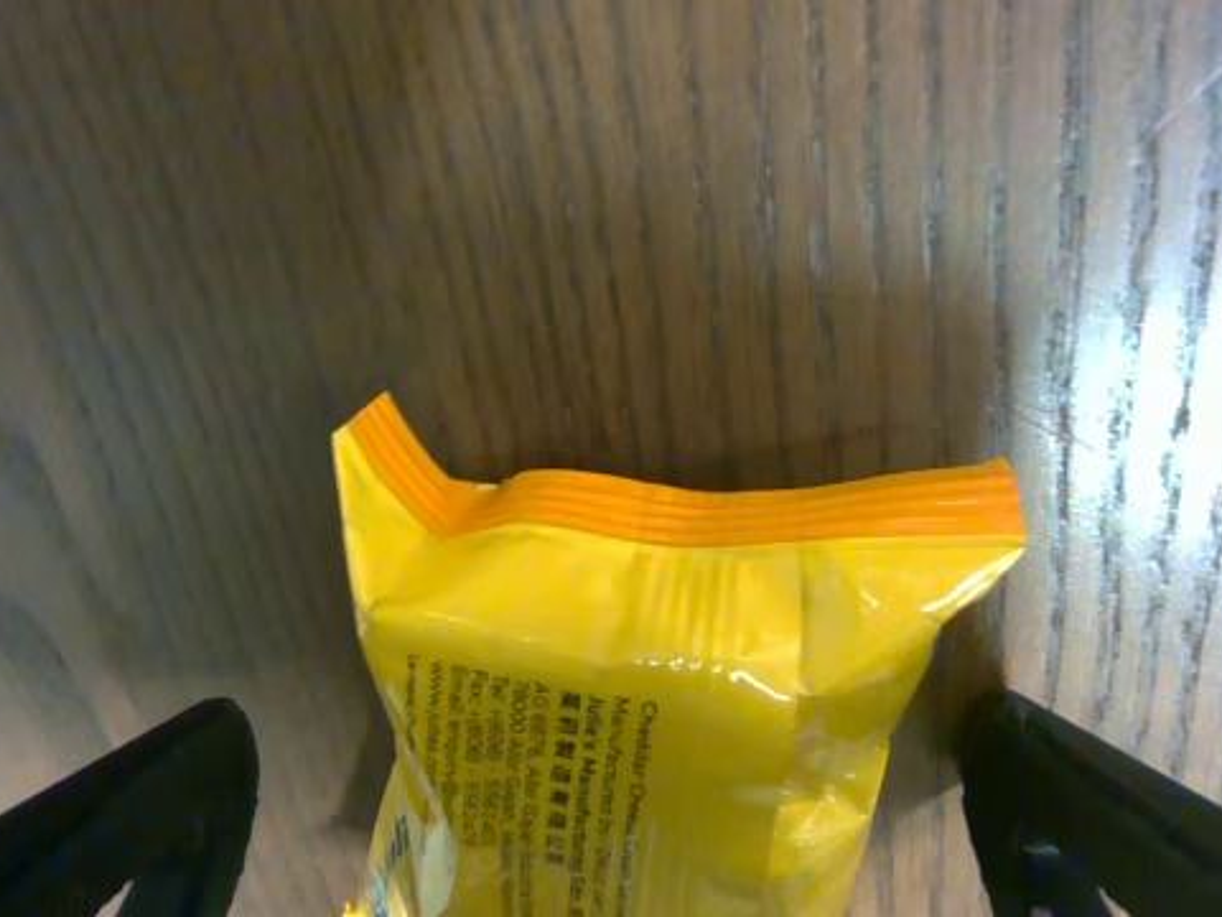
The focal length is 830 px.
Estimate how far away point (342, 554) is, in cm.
10.1
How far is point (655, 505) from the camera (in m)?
0.082
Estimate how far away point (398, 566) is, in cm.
7.5
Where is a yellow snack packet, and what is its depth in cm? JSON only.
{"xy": [647, 645], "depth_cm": 6.9}
